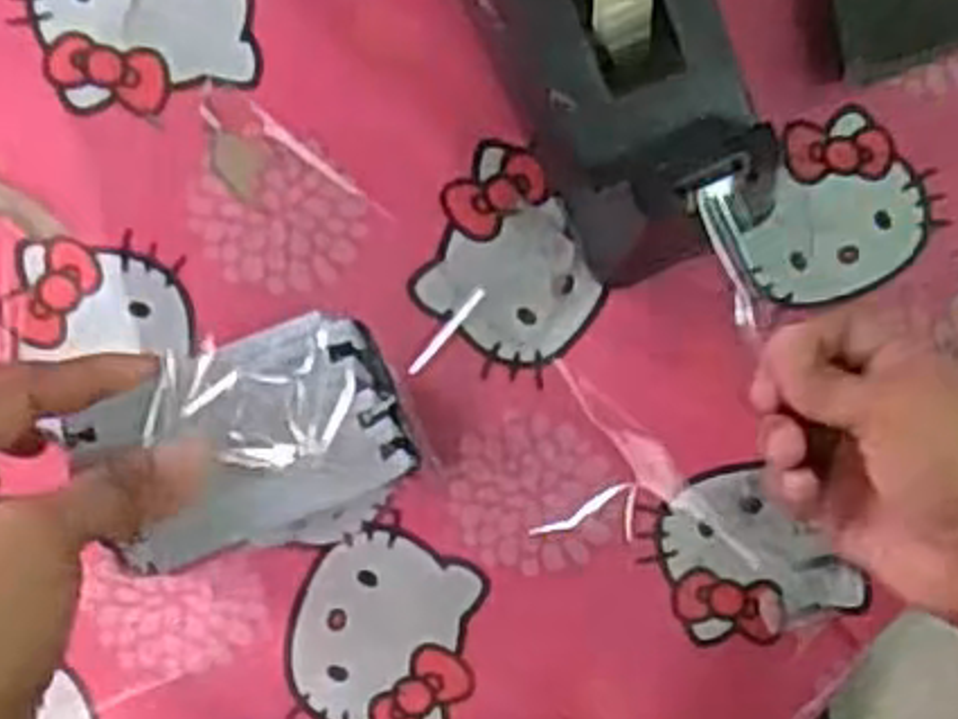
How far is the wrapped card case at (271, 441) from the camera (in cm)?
41.7
